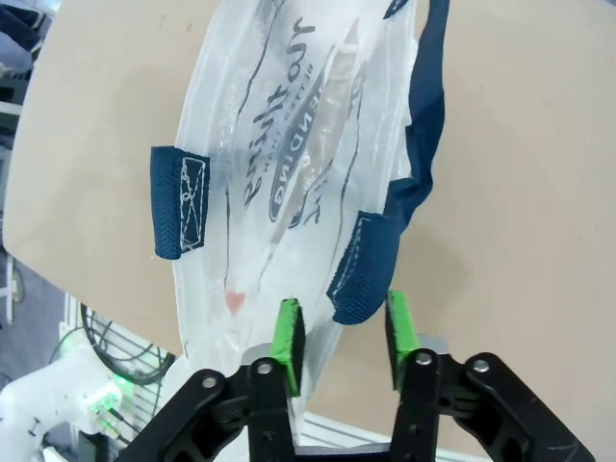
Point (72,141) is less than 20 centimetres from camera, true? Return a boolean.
False
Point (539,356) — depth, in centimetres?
31 centimetres or so.
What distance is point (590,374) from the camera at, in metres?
It's roughly 0.30 metres from the lens.
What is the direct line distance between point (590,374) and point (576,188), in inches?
9 inches or so.
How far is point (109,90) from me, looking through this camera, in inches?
Approximately 16 inches.
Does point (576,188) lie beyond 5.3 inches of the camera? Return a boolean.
True
